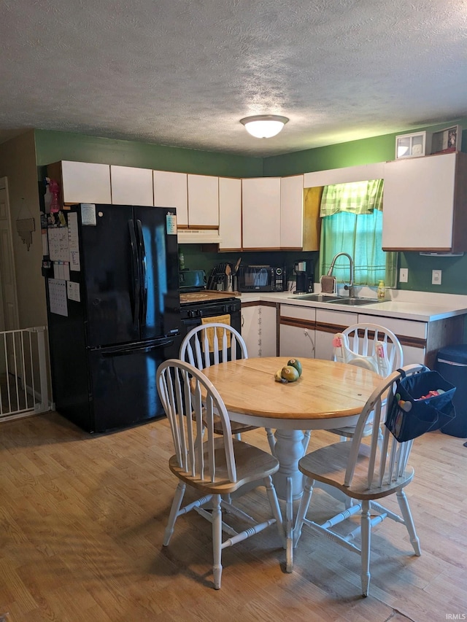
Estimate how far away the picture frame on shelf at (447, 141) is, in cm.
360.9
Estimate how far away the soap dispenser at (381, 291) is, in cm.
437.5
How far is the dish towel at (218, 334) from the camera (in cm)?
432.0
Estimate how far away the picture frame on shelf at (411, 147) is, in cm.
378.5
